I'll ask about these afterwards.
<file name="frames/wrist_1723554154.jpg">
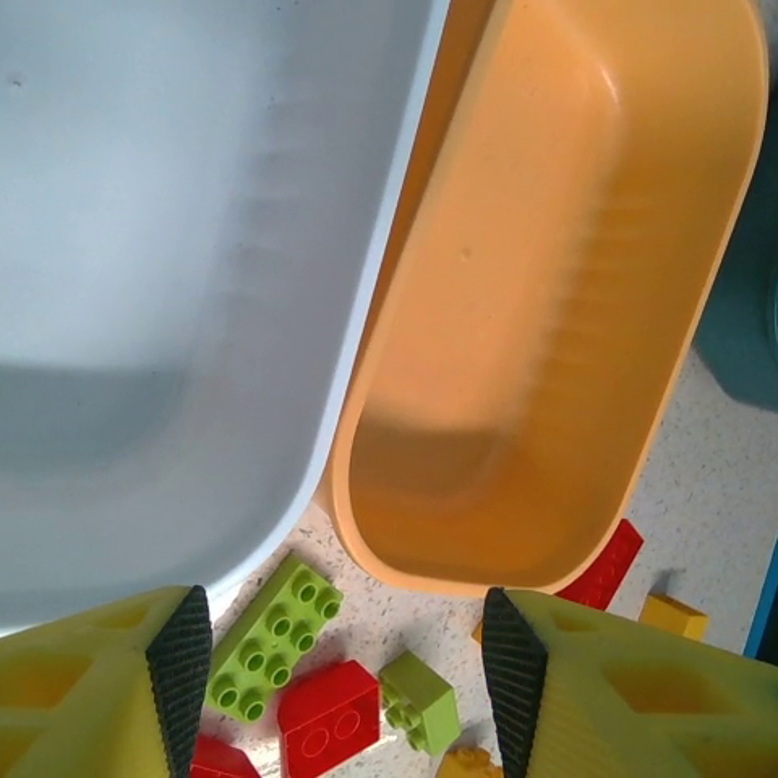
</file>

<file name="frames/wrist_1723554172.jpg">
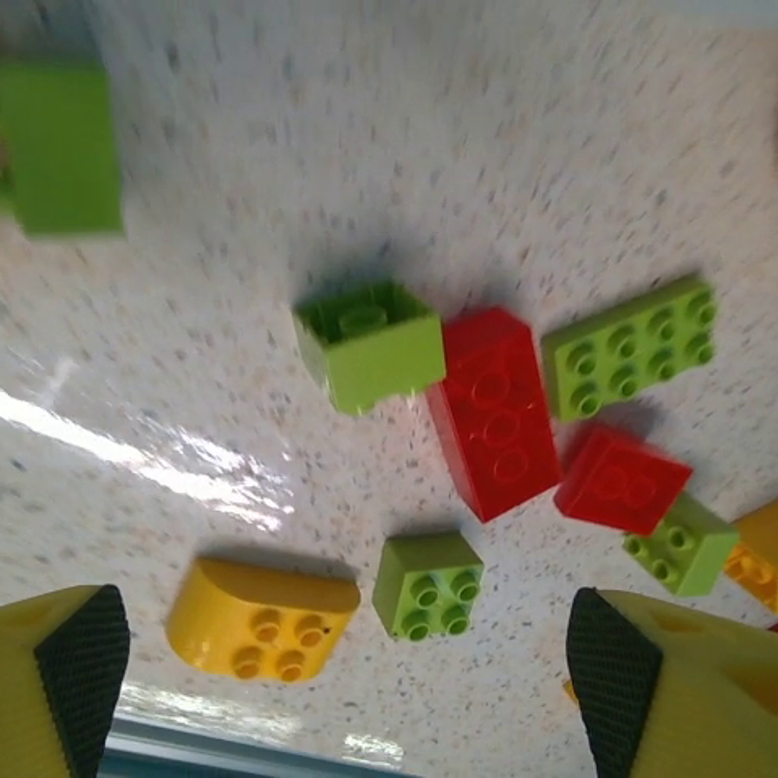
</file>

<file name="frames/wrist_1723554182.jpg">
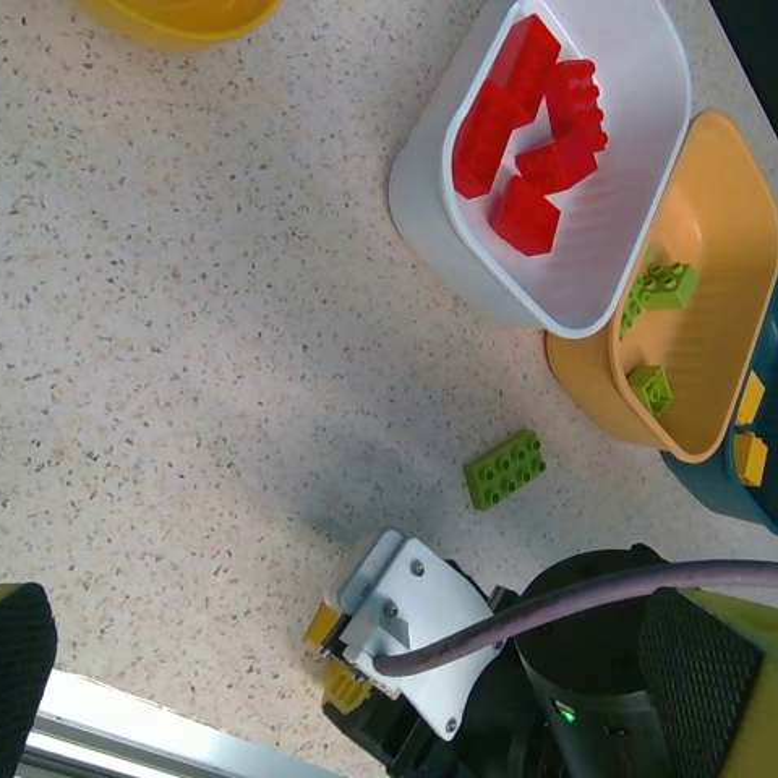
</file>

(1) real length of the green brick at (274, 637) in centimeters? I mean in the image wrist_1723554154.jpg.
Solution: 6.4 centimetres.
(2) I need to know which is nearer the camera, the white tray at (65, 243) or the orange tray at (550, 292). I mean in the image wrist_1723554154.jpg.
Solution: The white tray is nearer the lens.
